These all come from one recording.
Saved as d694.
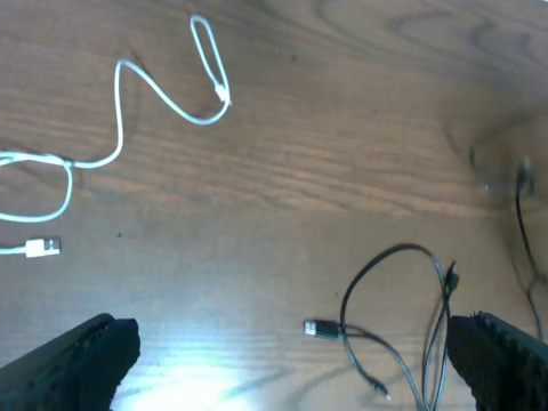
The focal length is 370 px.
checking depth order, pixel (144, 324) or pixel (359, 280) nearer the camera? Pixel (144, 324) is in front.
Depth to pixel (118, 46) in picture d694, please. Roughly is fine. It's 38 cm away.
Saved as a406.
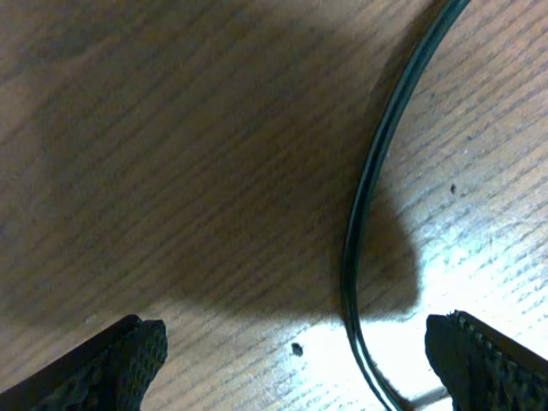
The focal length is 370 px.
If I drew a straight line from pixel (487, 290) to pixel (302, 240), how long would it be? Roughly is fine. About 6 cm.
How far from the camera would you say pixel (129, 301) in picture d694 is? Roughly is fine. Looks like 37 cm.
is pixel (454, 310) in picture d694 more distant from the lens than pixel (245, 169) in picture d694 Yes.
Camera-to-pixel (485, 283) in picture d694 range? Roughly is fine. 49 cm.
